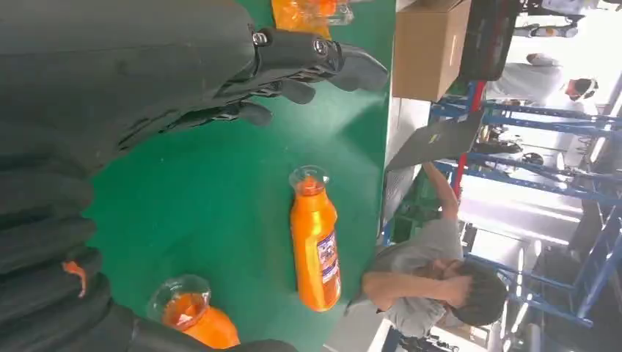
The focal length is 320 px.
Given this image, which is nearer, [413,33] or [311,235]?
[311,235]

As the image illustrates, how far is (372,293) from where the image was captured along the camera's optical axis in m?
0.997

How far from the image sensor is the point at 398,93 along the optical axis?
858 mm

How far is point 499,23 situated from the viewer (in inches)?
62.37

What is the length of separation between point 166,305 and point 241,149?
19.4 cm

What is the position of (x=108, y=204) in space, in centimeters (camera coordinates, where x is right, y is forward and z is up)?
(-17.1, 26.9, -2.3)

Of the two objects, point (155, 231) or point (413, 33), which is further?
point (413, 33)

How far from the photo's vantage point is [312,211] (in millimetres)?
513

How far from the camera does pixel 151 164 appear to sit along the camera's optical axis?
29.7cm

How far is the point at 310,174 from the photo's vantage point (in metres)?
0.526

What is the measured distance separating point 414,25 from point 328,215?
1.747 feet

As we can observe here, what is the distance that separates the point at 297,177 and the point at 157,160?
25.2 centimetres

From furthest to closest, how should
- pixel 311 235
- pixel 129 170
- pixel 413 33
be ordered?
pixel 413 33, pixel 311 235, pixel 129 170

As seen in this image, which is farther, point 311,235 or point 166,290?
point 311,235

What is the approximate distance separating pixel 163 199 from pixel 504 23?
6.129 ft

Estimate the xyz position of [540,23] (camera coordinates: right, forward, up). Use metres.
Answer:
(2.217, 3.002, 1.478)

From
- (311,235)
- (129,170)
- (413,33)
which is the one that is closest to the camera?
(129,170)

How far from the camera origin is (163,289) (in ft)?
1.096

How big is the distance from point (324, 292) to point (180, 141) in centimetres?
40.3

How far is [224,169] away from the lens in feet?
1.258

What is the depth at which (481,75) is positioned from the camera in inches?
66.06

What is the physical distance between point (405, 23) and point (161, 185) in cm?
70.5

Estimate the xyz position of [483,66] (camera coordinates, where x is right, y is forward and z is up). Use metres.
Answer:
(0.922, 1.661, 0.591)
